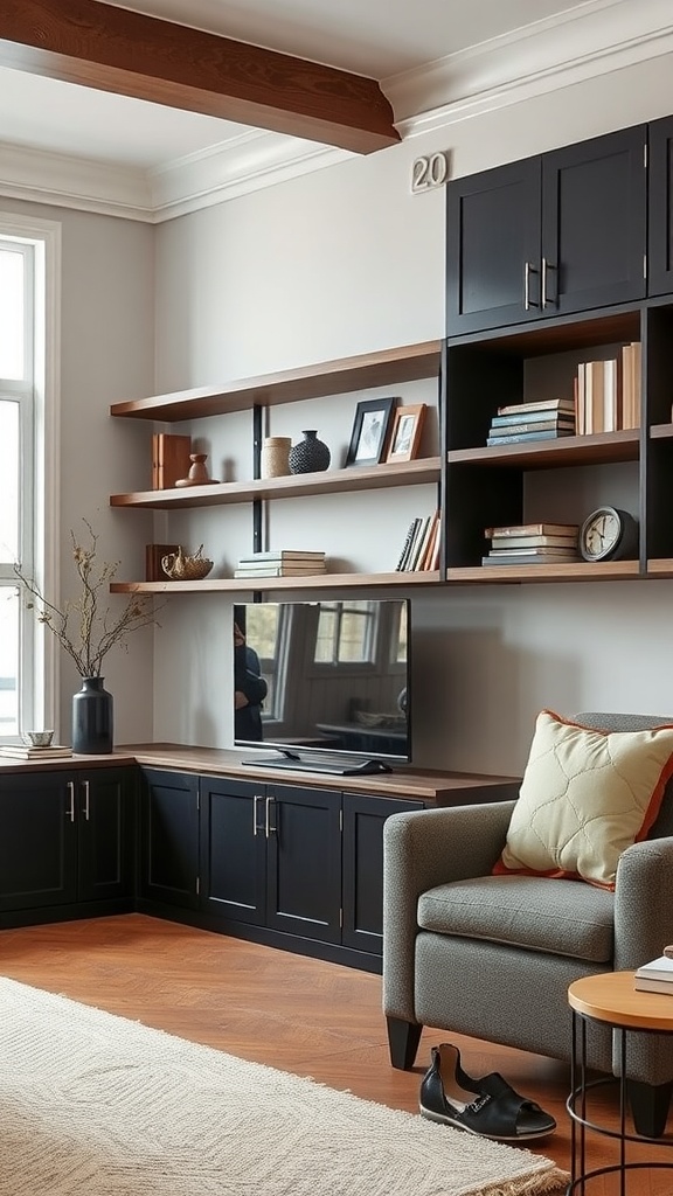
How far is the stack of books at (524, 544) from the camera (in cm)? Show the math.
Endpoints: (488, 545), (578, 541)
Actual size ≈ 27.8 cm
Size in pixels = √((578 - 488)² + (545 - 541)²) = 90 px
Focal length ≈ 1510 px
Depth = focal length · actual size / size in pixels = 1510 · 27.8 / 90 = 466.4 cm
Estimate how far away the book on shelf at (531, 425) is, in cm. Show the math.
Endpoints: (490, 425), (574, 425)
Actual size ≈ 25.7 cm
Size in pixels = 574 - 490 = 84 px
Depth = focal length · actual size / size in pixels = 1510 · 25.7 / 84 = 462.0 cm
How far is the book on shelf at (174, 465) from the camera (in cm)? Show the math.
Endpoints: (170, 433), (170, 488)
Actual size ≈ 23.8 cm
Size in pixels = 488 - 433 = 55 px
Depth = focal length · actual size / size in pixels = 1510 · 23.8 / 55 = 653.4 cm
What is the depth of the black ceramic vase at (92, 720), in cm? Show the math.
Endpoints: (93, 677), (92, 755)
Actual size ≈ 31.8 cm
Size in pixels = √((93 - 92)² + (755 - 677)²) = 78 px
Depth = focal length · actual size / size in pixels = 1510 · 31.8 / 78 = 615.6 cm
